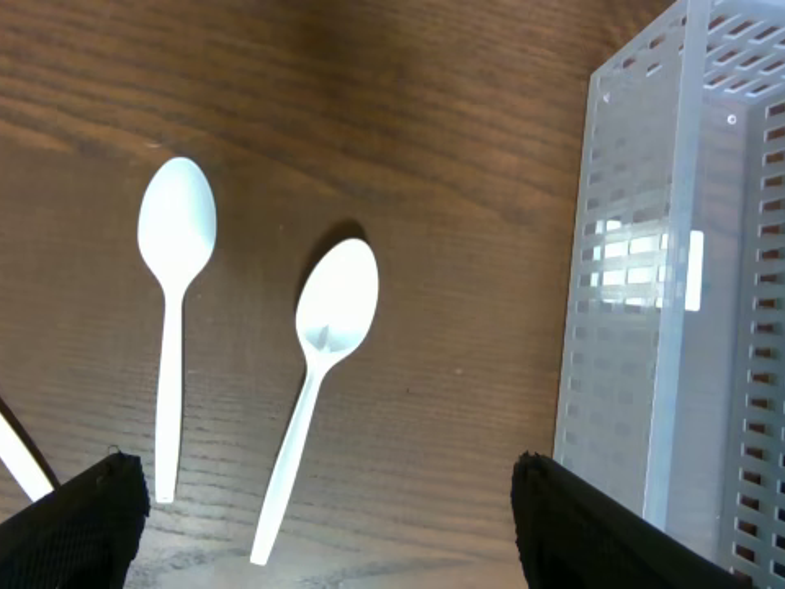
In a vertically flipped version of this photo, is the white basket at pixel x=699, y=431 on the left or right?
Answer:
right
If a left-to-right scan line sweeps across the photo, does it pass the gripper after or before the white handle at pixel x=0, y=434?
Answer:
after
